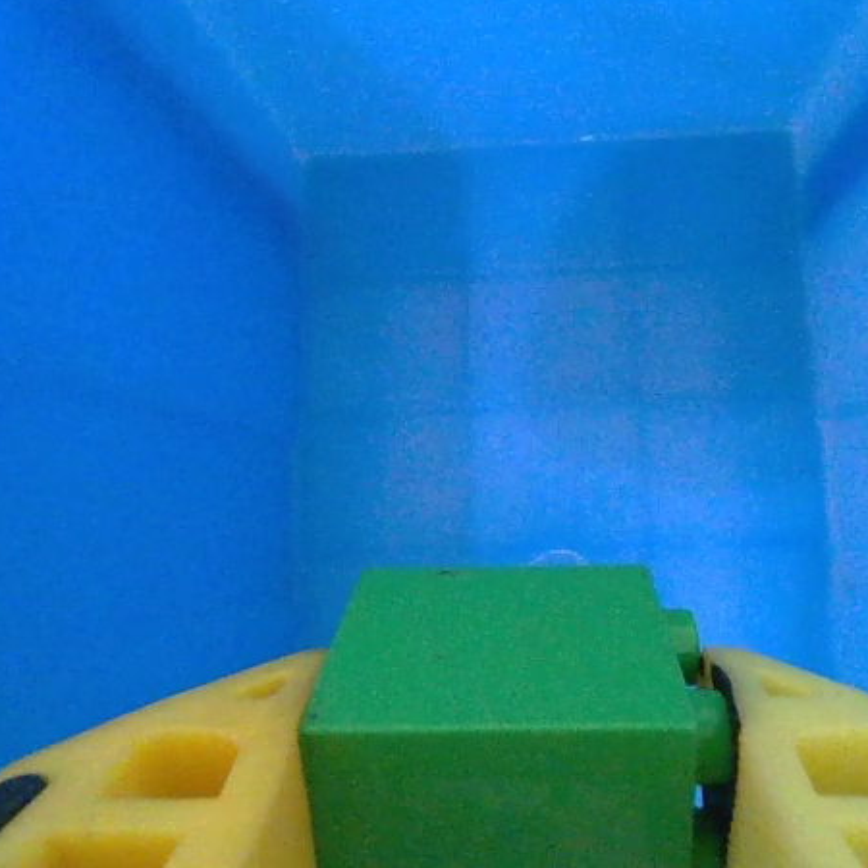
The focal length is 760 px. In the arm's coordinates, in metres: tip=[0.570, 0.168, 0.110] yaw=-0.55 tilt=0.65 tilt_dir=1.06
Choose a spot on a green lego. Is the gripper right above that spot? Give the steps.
Green lego: at (506, 716)
Spot straight below the gripper: (518, 693)
Offset right in the image ≈ 0.000 m
Offset up in the image ≈ 0.001 m
Image right, in the arm's axes = (cos(yaw), sin(yaw)) = (cos(-0.55), sin(-0.55)) = (0.853, -0.523)
Image up, in the arm's axes = (-sin(yaw), cos(yaw)) = (0.523, 0.853)
Move = offset right × image right + offset up × image up = 0.000 × (0.853, -0.523) + 0.001 × (0.523, 0.853) = (0.001, 0.001) m
New position = tip + move = (0.570, 0.168) + (0.001, 0.001) = (0.571, 0.169) m
Length of the move = √(0.001² + 0.001²) = 0.001 m
Lined up (within 0.02 m)? 0.001 < 0.02, so yes
